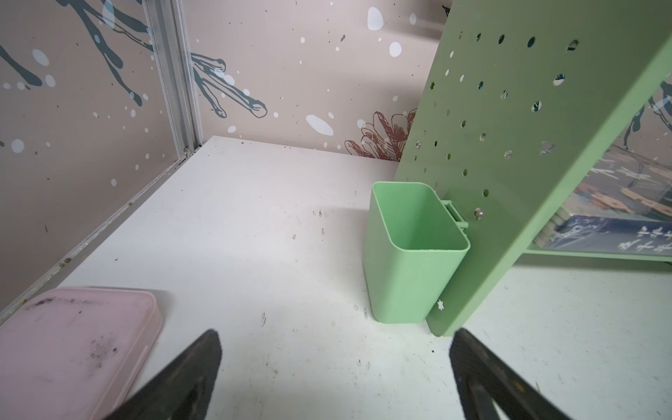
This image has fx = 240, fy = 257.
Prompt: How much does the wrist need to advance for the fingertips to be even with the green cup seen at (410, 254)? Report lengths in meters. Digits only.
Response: 0.074

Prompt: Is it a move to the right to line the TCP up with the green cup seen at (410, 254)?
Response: Yes

